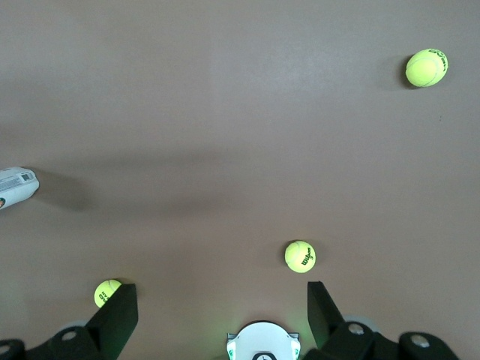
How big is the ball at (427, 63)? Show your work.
Real span ≈ 6.6 cm
Endpoints: (427, 49), (427, 86)
Span in the image = 86 - 49 = 37 px
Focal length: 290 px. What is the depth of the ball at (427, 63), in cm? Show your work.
Distance from the camera = focal length · real span / span in the image = 290 · 6.6 / 37 = 51.7 cm
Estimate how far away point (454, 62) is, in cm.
56.9
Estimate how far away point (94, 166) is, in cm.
64.8
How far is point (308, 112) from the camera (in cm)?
60.5
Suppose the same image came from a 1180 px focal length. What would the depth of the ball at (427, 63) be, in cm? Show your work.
Distance from the camera = focal length · real span / span in the image = 1180 · 6.6 / 37 = 210.5 cm
